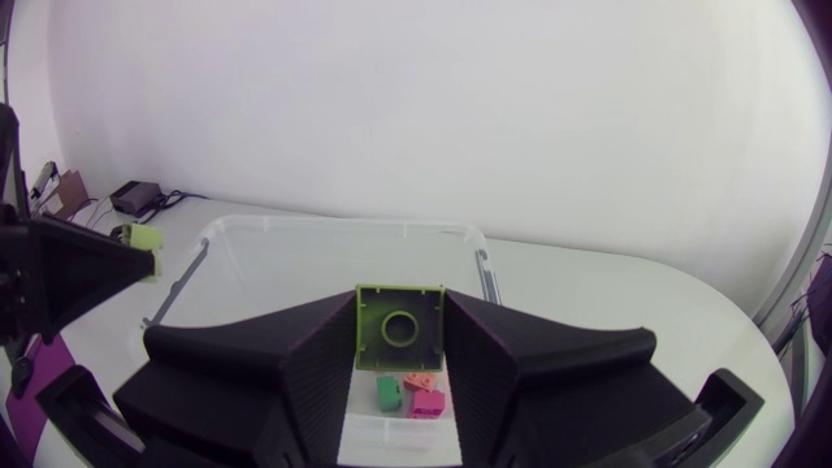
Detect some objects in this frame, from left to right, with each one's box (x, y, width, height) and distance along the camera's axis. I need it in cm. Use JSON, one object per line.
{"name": "clear plastic bin", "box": [142, 216, 357, 249], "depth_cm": 29.9}
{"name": "orange plastic block", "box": [404, 372, 33, 19], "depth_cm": 28.4}
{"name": "pink plastic block", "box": [407, 390, 38, 29], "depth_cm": 25.2}

